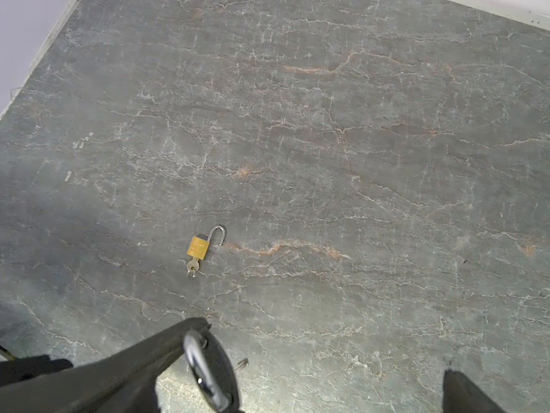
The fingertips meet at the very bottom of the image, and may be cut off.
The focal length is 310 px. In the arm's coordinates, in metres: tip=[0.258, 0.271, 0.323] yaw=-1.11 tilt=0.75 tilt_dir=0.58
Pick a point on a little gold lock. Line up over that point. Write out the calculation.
Little gold lock: pixel (199, 247)
Spot straight below the gripper: (322, 327)
Gap right in the picture ≈ -0.164 m
Gap up in the picture ≈ 0.096 m
Picture right, in the arm's axes = (cos(yaw), sin(yaw)) = (cos(-1.11), sin(-1.11)) = (0.445, -0.896)
Picture up, in the arm's axes = (-sin(yaw), cos(yaw)) = (0.896, 0.445)
Move = gap right × picture right + gap up × picture up = -0.164 × (0.445, -0.896) + 0.096 × (0.896, 0.445) = (0.013, 0.190) m
Goal = tip + move = (0.258, 0.271) + (0.013, 0.190) = (0.271, 0.461) m
Length of the move = √(0.013² + 0.190²) = 0.190 m
Lined up before the move (within 0.02 m)? 0.190 ≥ 0.02, so no
